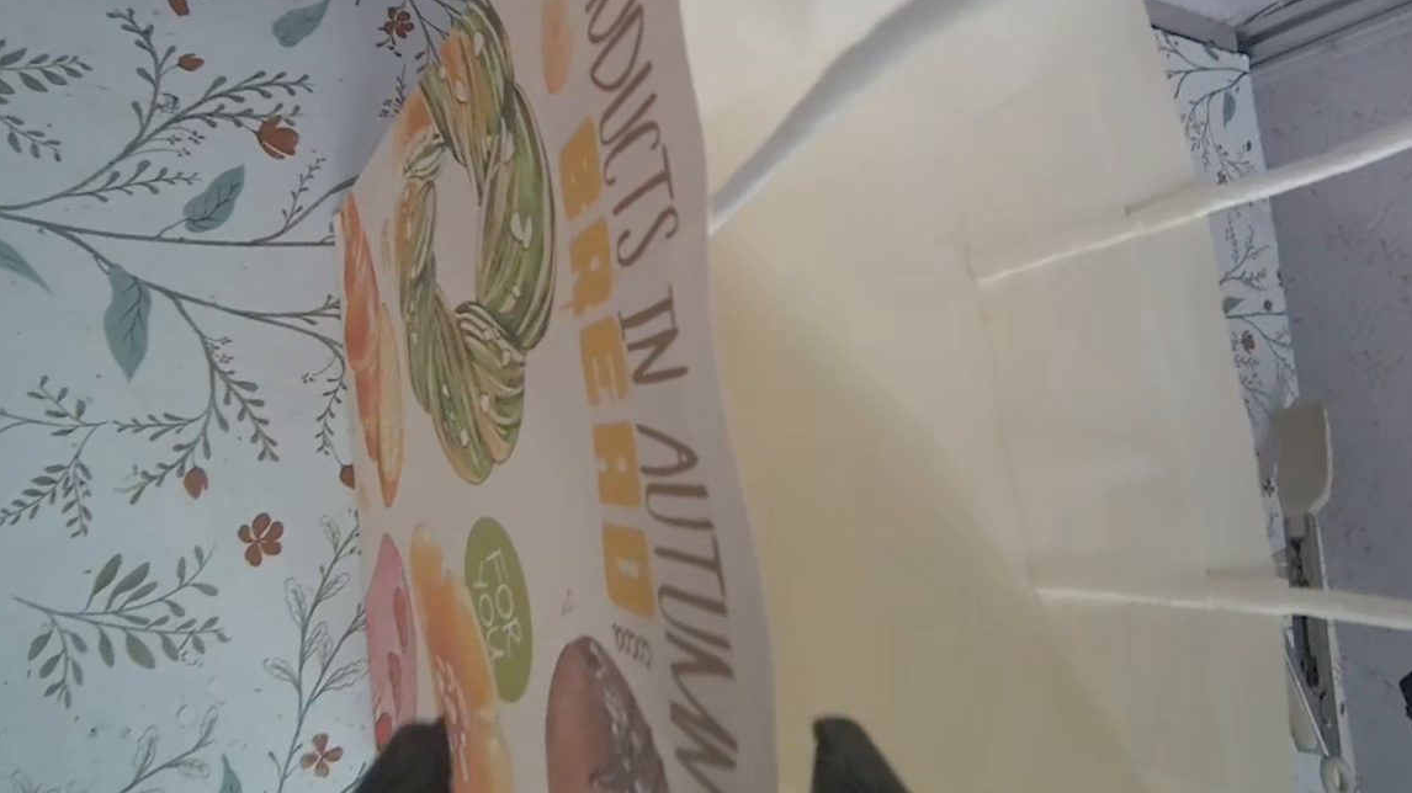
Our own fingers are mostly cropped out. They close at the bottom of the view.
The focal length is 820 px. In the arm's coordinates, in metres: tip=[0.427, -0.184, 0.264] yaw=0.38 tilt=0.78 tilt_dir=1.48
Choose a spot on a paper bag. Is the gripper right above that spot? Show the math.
Paper bag: pixel (619, 389)
Going straight down, the gripper lands at: (371, 581)
Error right in the picture ≈ 0.004 m
Error up in the picture ≈ 0.042 m
Picture right, in the arm's axes = (cos(yaw), sin(yaw)) = (cos(0.38), sin(0.38)) = (0.929, 0.371)
Picture up, in the arm's axes = (-sin(yaw), cos(yaw)) = (-0.371, 0.929)
Move = error right · picture right + error up · picture up = 0.004 · (0.929, 0.371) + 0.042 · (-0.371, 0.929) = (-0.012, 0.041) m
Target = tip + move = (0.427, -0.184) + (-0.012, 0.041) = (0.415, -0.143) m
Length of the move = √((-0.012)² + 0.041²) = 0.043 m
Lined up (within 0.02 m)? 0.043 ≥ 0.02, so no
